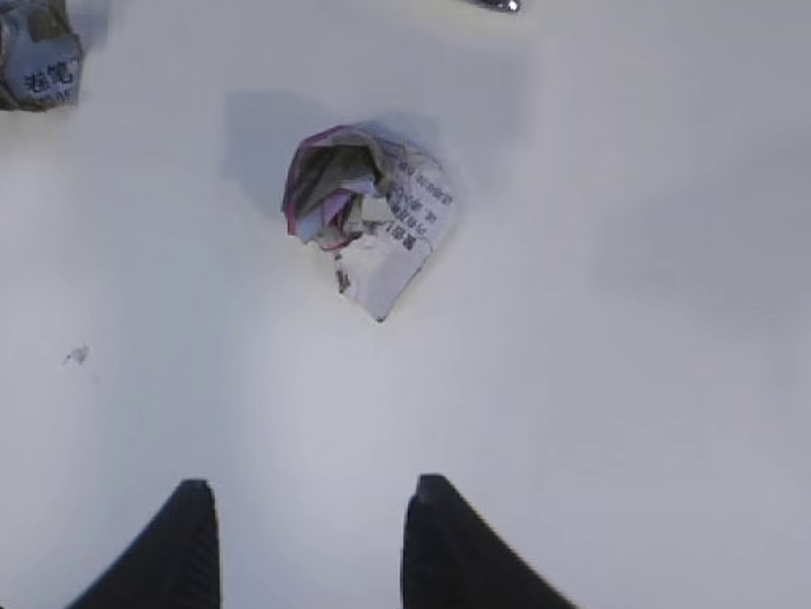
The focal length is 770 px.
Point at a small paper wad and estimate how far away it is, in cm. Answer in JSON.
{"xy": [367, 196], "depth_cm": 20.4}
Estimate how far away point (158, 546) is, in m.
0.09
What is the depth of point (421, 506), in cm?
10.6
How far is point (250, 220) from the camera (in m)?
0.24
